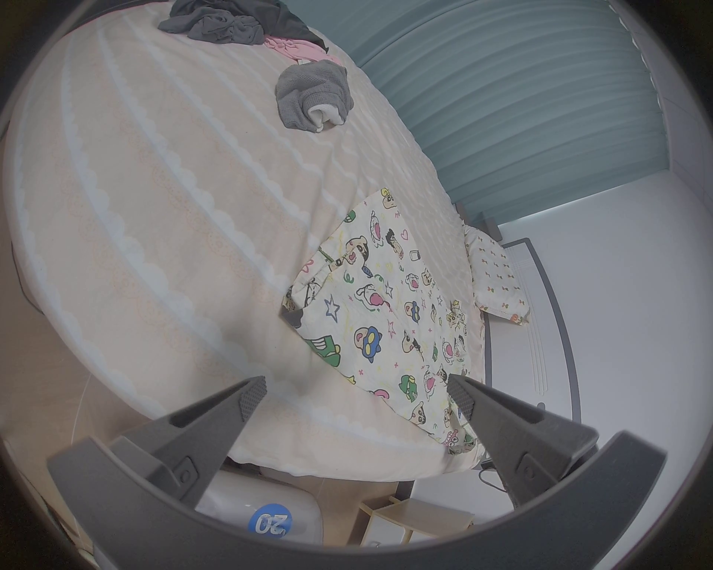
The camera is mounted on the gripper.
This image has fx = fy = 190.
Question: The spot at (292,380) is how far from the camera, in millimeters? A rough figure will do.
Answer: Approximately 163 mm.

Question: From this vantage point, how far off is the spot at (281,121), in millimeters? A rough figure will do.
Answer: Approximately 235 mm.

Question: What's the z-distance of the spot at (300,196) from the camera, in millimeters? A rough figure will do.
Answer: Approximately 222 mm.

